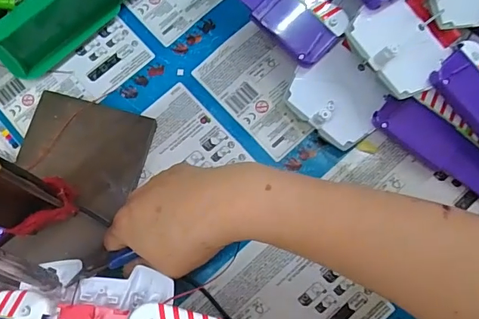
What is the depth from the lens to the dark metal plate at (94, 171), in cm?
35.3
